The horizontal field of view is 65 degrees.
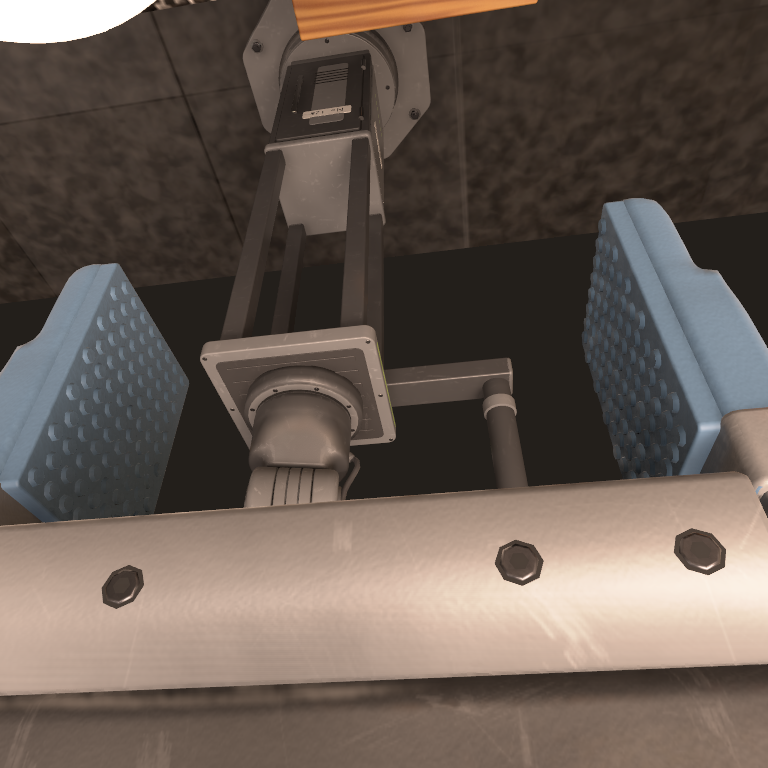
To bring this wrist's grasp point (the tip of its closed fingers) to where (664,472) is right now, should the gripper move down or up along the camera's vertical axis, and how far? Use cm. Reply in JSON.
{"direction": "down", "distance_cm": 3.0}

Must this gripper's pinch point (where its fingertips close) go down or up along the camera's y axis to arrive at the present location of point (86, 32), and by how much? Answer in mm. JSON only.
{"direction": "up", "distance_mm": 168}

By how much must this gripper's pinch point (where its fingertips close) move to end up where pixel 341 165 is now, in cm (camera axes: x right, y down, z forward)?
(-6.4, -33.0, 82.4)

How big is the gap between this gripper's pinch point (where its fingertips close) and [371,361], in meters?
0.51

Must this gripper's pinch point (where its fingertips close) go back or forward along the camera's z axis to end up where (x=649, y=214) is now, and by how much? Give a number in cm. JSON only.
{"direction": "back", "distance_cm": 2.5}

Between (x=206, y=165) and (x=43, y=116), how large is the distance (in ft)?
1.19

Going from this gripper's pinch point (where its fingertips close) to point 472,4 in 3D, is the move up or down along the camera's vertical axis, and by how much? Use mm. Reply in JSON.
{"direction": "up", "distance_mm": 420}

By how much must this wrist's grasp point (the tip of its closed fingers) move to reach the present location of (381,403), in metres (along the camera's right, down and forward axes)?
(0.001, 0.040, 0.567)

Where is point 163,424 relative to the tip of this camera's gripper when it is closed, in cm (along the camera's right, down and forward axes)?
(-4.5, 2.6, 0.2)

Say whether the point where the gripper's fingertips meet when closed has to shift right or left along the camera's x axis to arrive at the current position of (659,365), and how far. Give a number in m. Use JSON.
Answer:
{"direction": "right", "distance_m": 0.045}

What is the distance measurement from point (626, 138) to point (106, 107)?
1.19 m

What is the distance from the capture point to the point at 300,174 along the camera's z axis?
96.6cm

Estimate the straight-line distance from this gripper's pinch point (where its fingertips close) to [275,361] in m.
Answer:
0.52

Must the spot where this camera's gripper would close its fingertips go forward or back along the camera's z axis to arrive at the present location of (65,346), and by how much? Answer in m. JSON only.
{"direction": "back", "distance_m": 0.024}

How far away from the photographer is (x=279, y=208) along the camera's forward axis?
154.0cm

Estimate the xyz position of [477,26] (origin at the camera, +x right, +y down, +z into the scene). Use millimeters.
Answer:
(190, -727, 1220)

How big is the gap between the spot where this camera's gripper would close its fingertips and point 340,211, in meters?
0.93

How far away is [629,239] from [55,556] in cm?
9.8

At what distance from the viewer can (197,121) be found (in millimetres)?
1367

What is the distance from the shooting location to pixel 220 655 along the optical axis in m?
0.06
